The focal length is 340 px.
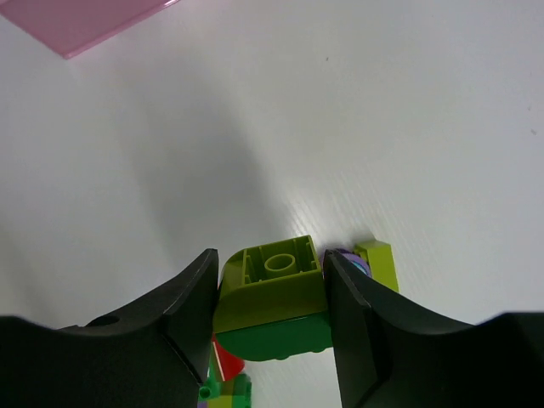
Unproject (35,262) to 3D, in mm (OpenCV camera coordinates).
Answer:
(-197, 44, 268)

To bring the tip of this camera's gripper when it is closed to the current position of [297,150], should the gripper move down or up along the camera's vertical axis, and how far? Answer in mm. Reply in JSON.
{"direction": "up", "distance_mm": 69}

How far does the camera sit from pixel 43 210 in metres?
0.27

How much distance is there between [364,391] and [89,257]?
0.848 ft

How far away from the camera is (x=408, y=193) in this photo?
285mm

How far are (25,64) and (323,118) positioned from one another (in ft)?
0.80

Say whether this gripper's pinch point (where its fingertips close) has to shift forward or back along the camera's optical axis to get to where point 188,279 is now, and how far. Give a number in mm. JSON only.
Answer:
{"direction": "back", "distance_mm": 42}

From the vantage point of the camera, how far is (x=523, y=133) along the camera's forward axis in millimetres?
289

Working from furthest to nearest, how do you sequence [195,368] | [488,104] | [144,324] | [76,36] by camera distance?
[488,104] > [76,36] > [195,368] > [144,324]

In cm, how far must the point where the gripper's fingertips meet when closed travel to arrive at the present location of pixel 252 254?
0.9

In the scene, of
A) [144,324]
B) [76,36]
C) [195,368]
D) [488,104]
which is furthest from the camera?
[488,104]

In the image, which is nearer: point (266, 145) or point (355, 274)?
point (355, 274)

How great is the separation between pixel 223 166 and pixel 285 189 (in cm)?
5.4

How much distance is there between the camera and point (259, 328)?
5.02 inches

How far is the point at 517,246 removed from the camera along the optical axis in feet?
0.95

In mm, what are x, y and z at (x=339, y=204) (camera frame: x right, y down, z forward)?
(52, -3, 281)

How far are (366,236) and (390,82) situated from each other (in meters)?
0.13

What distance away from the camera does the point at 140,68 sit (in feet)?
0.89

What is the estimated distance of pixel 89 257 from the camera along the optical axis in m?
0.27

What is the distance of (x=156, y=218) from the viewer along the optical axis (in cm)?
27.3

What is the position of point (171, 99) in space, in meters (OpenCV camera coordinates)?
(-0.087, -0.089, 0.272)

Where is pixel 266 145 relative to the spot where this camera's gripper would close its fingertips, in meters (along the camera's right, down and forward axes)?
(-0.007, -0.073, 0.128)

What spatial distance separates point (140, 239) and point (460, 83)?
11.82 inches

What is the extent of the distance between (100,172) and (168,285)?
0.21 metres

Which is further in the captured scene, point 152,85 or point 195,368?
point 152,85

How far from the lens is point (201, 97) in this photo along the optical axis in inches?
10.75

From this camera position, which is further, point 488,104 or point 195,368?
point 488,104
